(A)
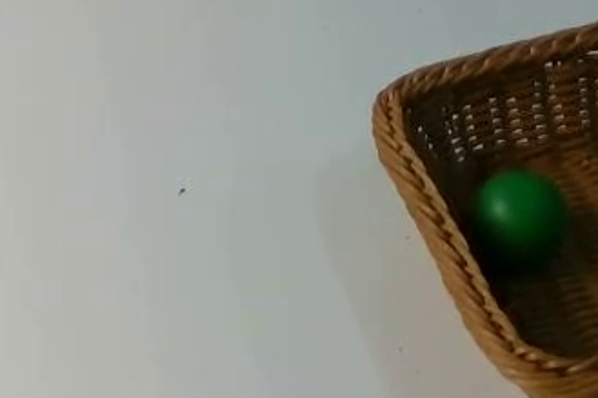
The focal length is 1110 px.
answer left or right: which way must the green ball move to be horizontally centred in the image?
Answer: Left.
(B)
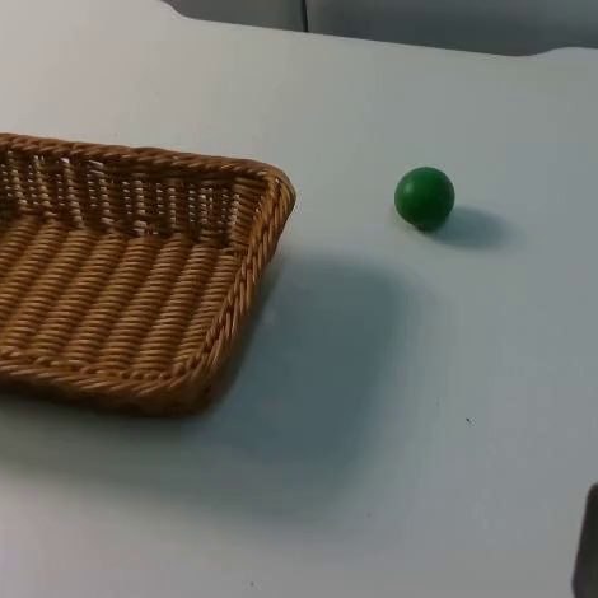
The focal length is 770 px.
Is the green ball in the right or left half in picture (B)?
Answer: Right.
